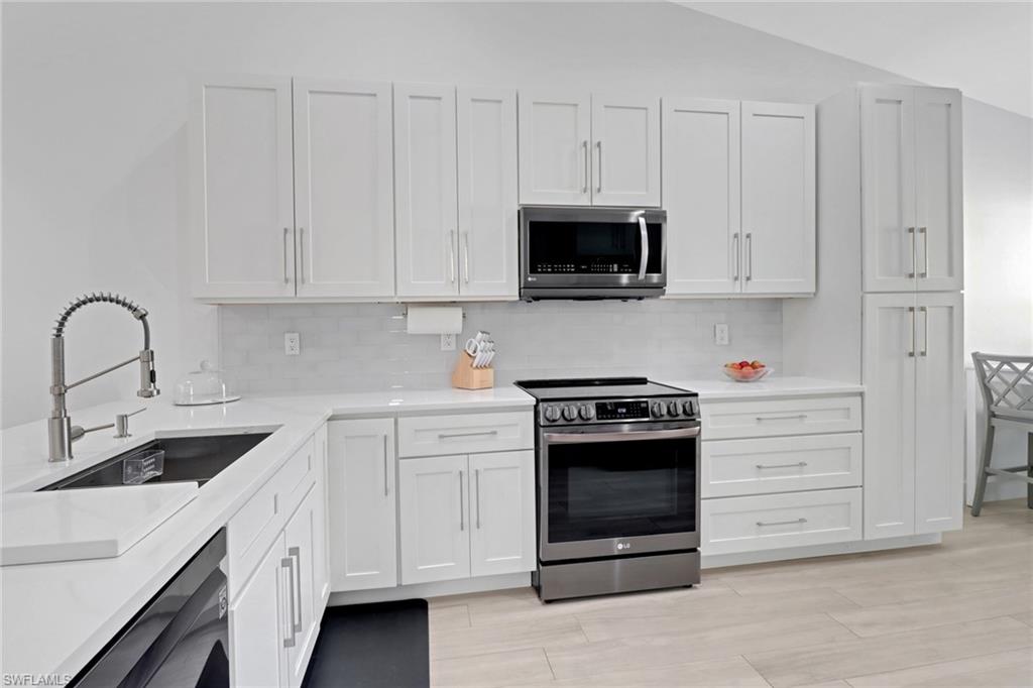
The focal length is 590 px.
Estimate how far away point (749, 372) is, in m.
3.254
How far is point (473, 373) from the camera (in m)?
3.121
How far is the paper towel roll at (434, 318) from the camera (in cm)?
310.5
